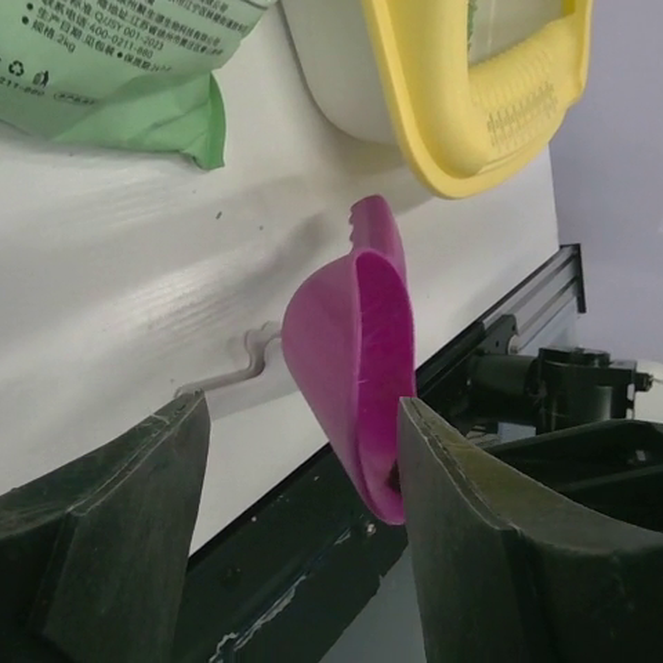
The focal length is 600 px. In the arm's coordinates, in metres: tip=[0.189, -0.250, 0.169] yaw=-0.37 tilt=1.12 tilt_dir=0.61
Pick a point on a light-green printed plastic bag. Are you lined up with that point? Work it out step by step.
Light-green printed plastic bag: pixel (89, 69)
Spot straight below the gripper: (27, 363)
Offset right in the image ≈ -0.007 m (as if seen from straight overhead; perspective puts the point's pixel right of the landing spot)
Offset up in the image ≈ 0.106 m
Image right, in the arm's axes = (cos(yaw), sin(yaw)) = (cos(-0.37), sin(-0.37)) = (0.932, -0.362)
Image up, in the arm's axes = (-sin(yaw), cos(yaw)) = (0.362, 0.932)
Move = offset right × image right + offset up × image up = -0.007 × (0.932, -0.362) + 0.106 × (0.362, 0.932) = (0.032, 0.101) m
New position = tip + move = (0.189, -0.250) + (0.032, 0.101) = (0.221, -0.149) m
Distance to move = √(0.032² + 0.101²) = 0.106 m
Lined up (within 0.02 m)? 0.106 ≥ 0.02, so no
